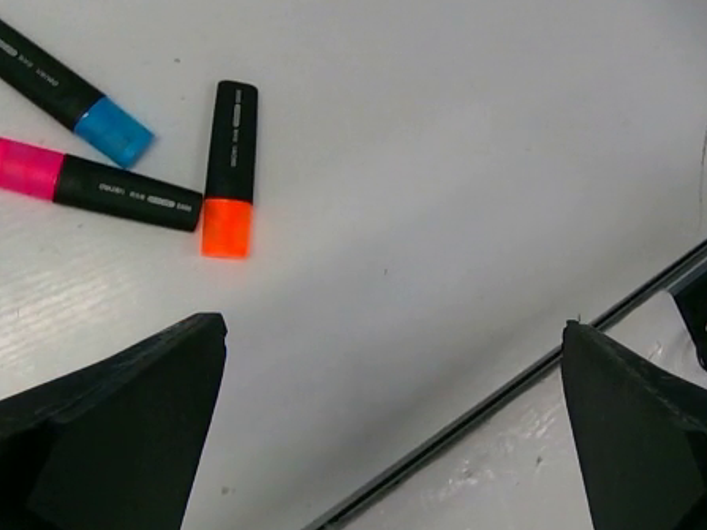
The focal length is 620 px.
Does the orange cap at (226, 217) measure less than 0.04 m from side to side?
yep
Tell me how wide the orange-capped marker at (233, 130) is. (in m)
0.025
Tell me the actual length of the orange-capped marker at (233, 130). (in m)
0.103
Checking: how far is the cyan cap at (106, 125) from my camera right now? (in m)
0.331
